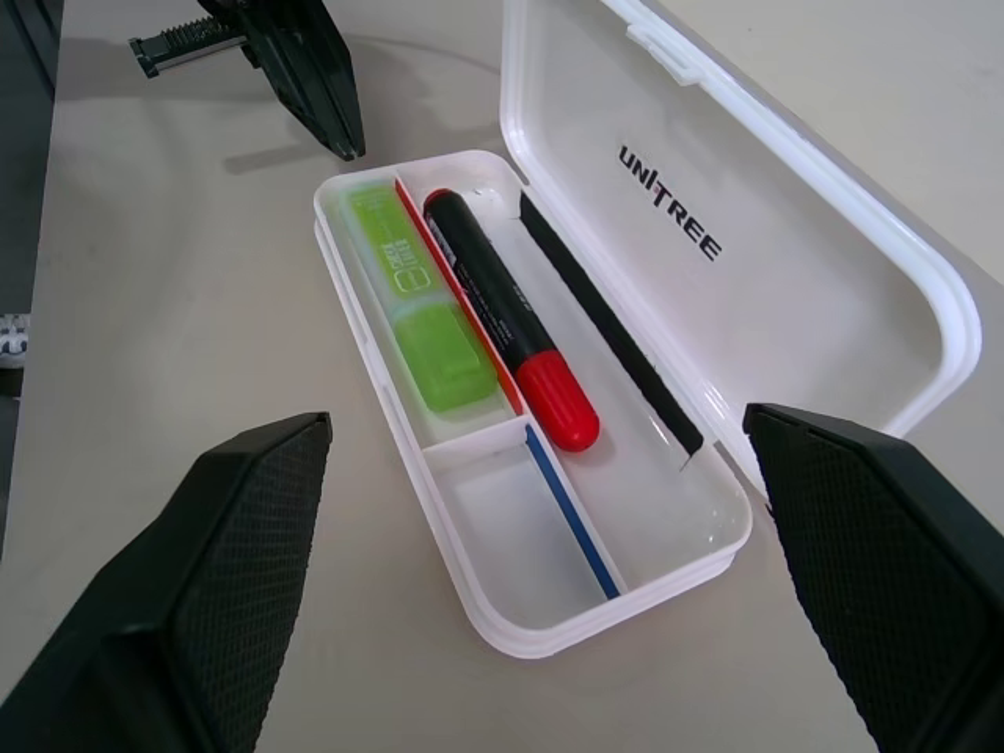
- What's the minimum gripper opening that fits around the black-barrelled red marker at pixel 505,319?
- Best guess: 0.8 in.
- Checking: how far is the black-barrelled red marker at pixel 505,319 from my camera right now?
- 8.9 in or so.
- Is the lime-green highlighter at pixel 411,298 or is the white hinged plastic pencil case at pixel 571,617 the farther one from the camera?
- The lime-green highlighter lies farther out.
